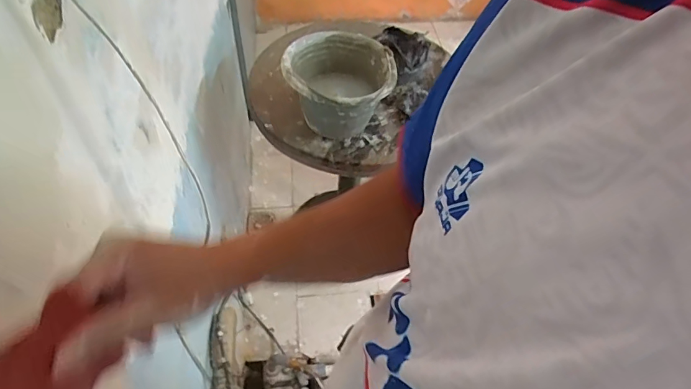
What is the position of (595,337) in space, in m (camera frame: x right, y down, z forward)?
(0.096, 0.055, 0.172)

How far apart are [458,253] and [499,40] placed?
4.67 inches

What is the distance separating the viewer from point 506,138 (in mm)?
225

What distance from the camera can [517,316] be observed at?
0.202m

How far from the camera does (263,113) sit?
1088mm

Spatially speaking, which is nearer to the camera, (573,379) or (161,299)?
(573,379)

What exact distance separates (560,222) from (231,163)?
1.582 m

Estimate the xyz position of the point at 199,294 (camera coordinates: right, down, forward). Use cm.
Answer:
(-10.5, 7.2, 32.1)

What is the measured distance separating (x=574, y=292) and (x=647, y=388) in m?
0.039

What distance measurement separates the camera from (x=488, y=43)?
248 millimetres

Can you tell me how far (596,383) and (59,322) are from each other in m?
0.283

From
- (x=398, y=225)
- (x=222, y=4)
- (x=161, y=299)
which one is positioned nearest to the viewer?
(x=161, y=299)

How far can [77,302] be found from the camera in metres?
0.276

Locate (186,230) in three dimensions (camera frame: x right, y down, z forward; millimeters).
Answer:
(-357, 80, 999)

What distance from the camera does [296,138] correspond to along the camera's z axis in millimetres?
1035

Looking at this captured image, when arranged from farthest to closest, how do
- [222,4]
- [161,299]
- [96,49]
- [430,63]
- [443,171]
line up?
[222,4]
[430,63]
[96,49]
[161,299]
[443,171]

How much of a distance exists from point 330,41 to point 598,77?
935 mm

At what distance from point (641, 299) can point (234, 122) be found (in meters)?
1.627

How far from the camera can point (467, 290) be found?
0.749ft

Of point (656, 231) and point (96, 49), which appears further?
point (96, 49)

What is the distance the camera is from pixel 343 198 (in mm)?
445

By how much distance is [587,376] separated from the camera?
0.571 ft
